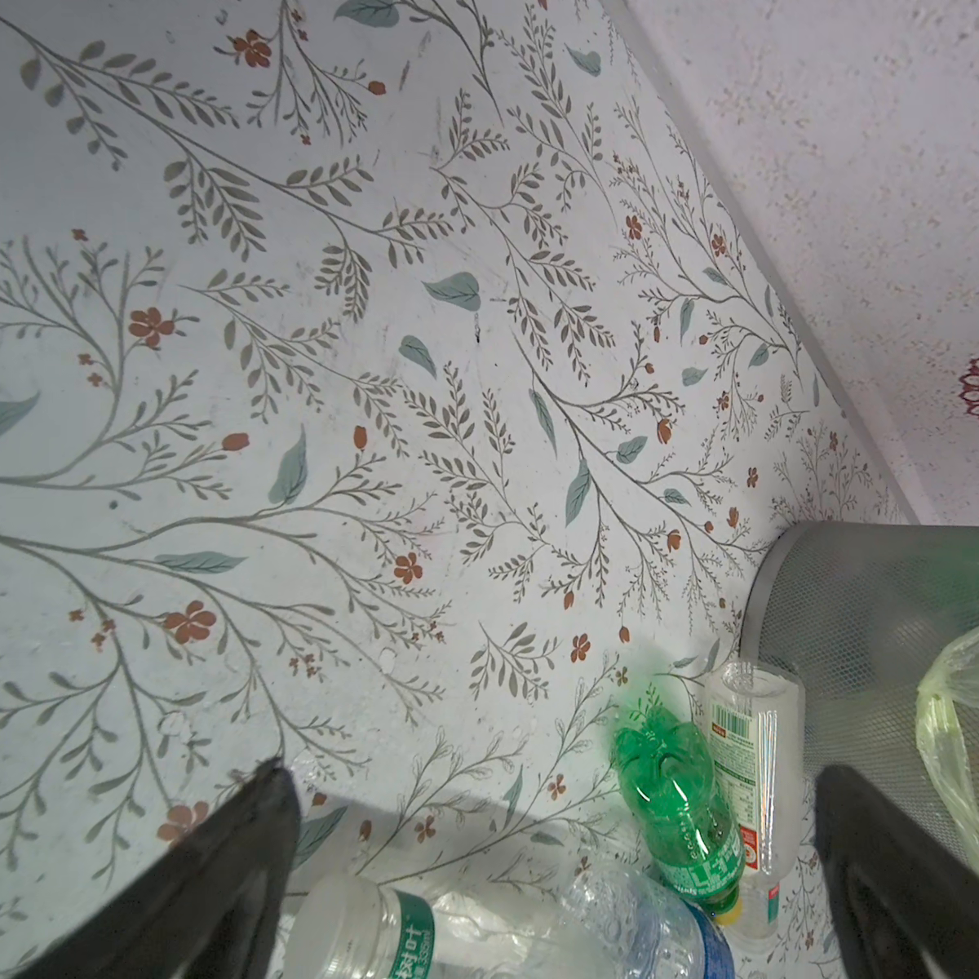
Which direction, left or right, would a camera pan that heads toward the green bottle seen at (671, 790)?
(A) left (B) right

B

In standard image coordinates, is the x value of the barcode less than half the image width?
(A) yes (B) no

B

